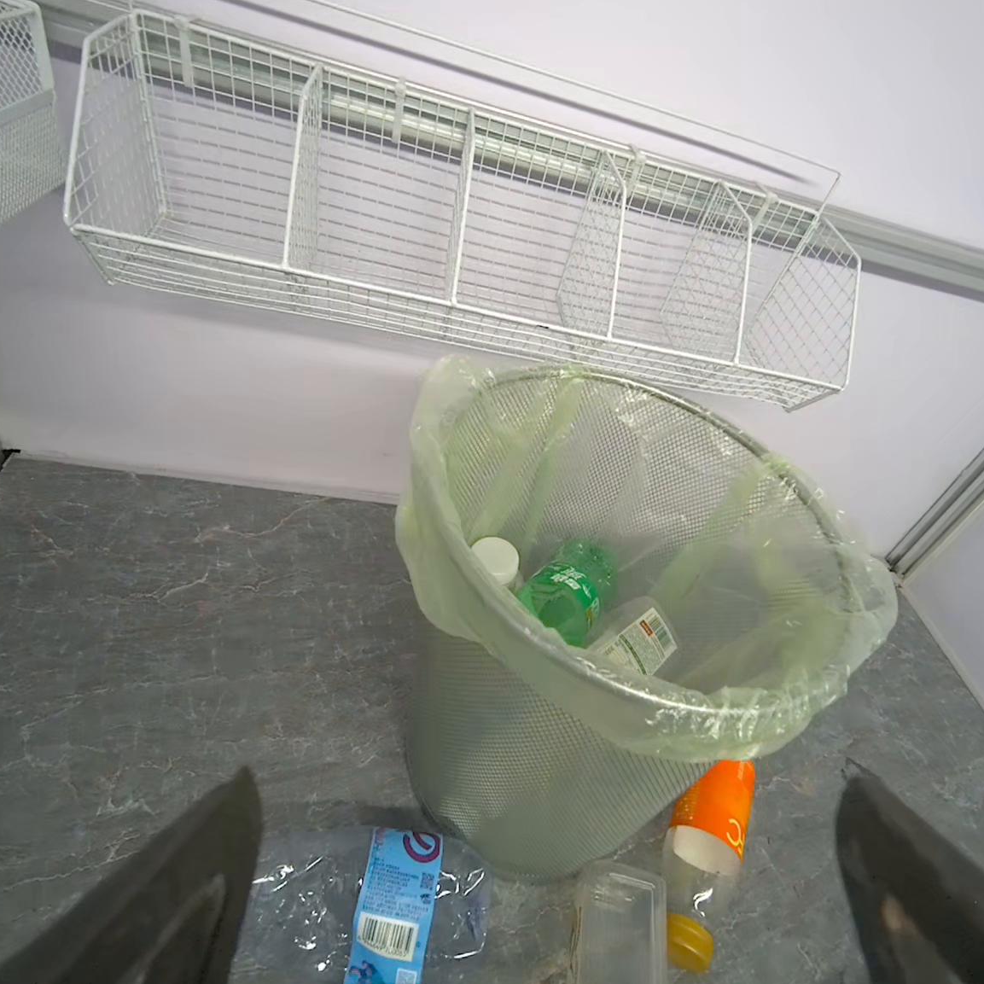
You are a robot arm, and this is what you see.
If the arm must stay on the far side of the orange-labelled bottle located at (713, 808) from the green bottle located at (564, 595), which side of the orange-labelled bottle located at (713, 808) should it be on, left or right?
right
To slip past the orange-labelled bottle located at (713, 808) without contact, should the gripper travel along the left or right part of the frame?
left
